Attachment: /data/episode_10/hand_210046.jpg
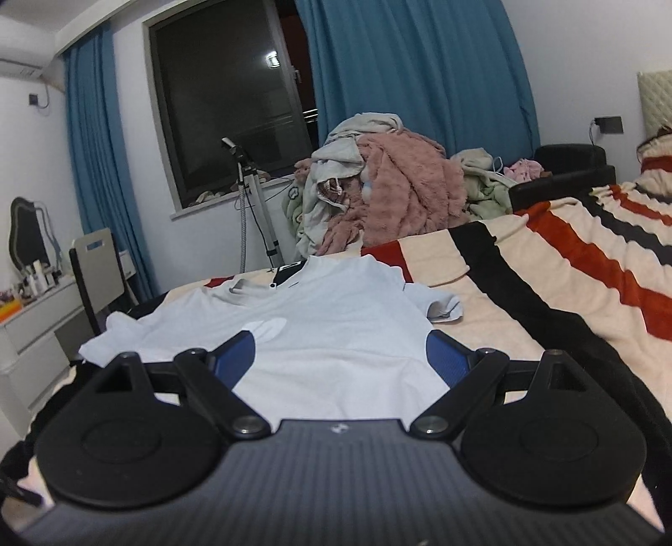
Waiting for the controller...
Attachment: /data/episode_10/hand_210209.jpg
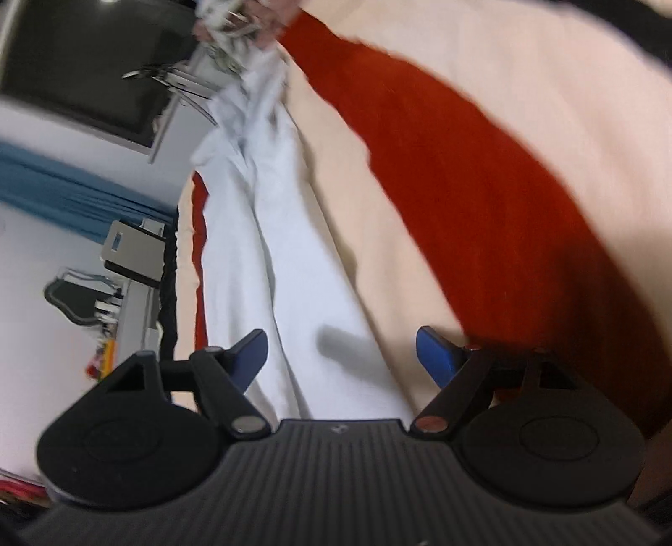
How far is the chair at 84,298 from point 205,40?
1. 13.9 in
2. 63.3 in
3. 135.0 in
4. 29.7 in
2

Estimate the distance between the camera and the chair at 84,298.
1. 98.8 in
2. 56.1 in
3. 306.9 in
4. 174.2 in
2

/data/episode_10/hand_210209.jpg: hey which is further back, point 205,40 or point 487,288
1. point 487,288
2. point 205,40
2

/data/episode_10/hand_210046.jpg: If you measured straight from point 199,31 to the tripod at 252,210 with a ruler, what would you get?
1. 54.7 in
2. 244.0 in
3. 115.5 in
1

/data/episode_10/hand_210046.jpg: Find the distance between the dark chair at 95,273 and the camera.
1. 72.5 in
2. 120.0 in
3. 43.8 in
3

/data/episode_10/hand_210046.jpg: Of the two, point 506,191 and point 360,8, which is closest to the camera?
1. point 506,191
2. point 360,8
1

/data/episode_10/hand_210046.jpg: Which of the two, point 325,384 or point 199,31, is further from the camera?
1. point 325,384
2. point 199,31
2

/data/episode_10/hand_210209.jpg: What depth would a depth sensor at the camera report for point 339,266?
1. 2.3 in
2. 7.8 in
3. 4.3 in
2

